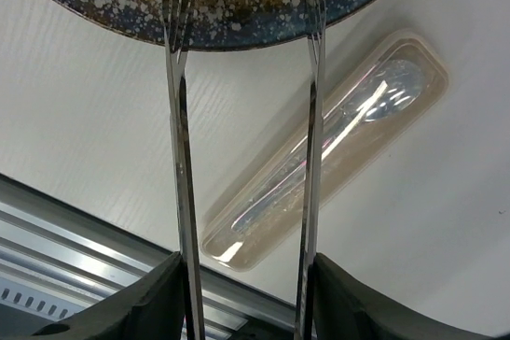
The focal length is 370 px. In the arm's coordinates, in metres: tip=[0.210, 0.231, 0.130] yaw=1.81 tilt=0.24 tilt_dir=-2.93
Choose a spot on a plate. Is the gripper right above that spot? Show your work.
Plate: pixel (259, 14)
Spot straight below the gripper: (247, 133)
Offset right in the image ≈ 0.008 m
Offset up in the image ≈ 0.074 m
Image right, in the arm's axes = (cos(yaw), sin(yaw)) = (cos(1.81), sin(1.81)) = (-0.237, 0.972)
Image up, in the arm's axes = (-sin(yaw), cos(yaw)) = (-0.972, -0.237)
Move = offset right · image right + offset up · image up = 0.008 · (-0.237, 0.972) + 0.074 · (-0.972, -0.237) = (-0.074, -0.010) m
New position = tip + move = (0.210, 0.231) + (-0.074, -0.010) = (0.136, 0.221) m
Distance to move = √((-0.074)² + (-0.010)²) = 0.075 m
Lined up (within 0.02 m)? 0.075 ≥ 0.02, so no
